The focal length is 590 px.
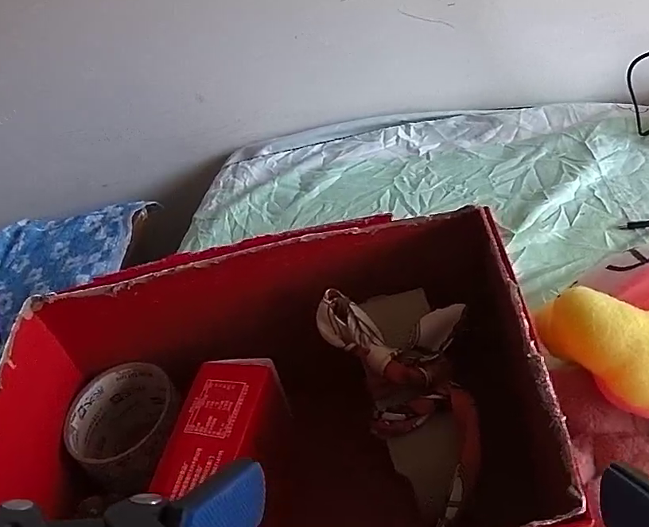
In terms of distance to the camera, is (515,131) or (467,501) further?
(515,131)

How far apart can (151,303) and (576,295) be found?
23.6cm

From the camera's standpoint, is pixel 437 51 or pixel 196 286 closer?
pixel 196 286

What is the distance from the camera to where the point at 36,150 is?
2.489 ft

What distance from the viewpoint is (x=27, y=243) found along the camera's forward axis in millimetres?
709

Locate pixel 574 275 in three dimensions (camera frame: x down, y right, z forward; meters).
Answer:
(0.007, 0.189, 0.424)

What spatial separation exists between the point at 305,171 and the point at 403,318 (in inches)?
13.64

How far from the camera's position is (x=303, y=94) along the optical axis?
0.668m

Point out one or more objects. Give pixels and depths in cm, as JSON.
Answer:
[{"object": "bed", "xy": [433, 164], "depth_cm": 59.1}]

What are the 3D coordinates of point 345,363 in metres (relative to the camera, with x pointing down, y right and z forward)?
(0.064, 0.013, 0.378)

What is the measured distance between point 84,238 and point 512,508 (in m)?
0.583

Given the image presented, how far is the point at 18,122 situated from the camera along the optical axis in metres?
0.733

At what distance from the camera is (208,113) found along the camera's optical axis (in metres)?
0.699

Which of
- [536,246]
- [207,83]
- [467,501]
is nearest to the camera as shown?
[467,501]

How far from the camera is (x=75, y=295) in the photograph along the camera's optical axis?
337mm

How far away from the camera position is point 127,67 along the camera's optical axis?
67.1cm

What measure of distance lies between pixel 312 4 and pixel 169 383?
0.434 m

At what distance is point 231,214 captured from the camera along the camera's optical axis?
597 millimetres
